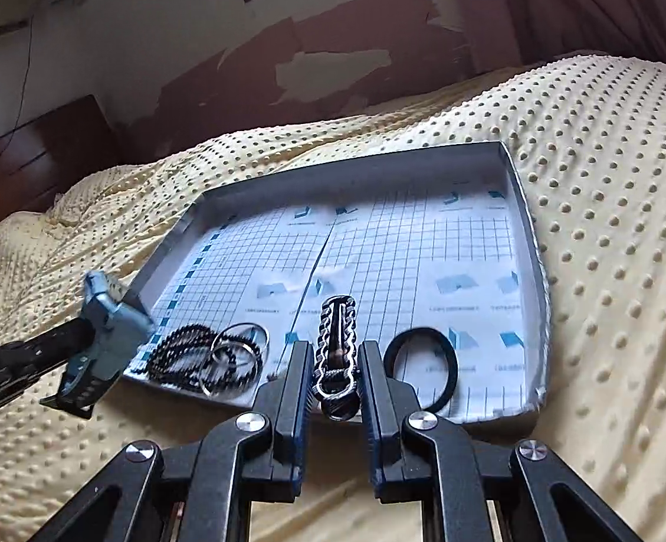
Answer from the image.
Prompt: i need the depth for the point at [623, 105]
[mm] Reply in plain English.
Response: The image puts the point at [623, 105] at a depth of 261 millimetres.

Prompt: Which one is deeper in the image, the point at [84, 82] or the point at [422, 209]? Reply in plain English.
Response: Checking the point at [422, 209] against the point at [84, 82], the farther from the camera turns out to be the point at [84, 82].

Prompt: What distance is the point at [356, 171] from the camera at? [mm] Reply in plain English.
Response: Measured from the camera, the point at [356, 171] is 348 millimetres away.

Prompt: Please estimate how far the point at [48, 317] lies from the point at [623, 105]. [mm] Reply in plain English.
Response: The 3D distance between the point at [48, 317] and the point at [623, 105] comes to 733 millimetres.

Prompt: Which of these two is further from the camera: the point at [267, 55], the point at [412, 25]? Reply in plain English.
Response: In this photo, of the point at [267, 55] and the point at [412, 25], the more distant one is the point at [267, 55].

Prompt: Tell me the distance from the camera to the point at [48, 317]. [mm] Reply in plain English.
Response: The point at [48, 317] lies at roughly 372 millimetres from the camera.

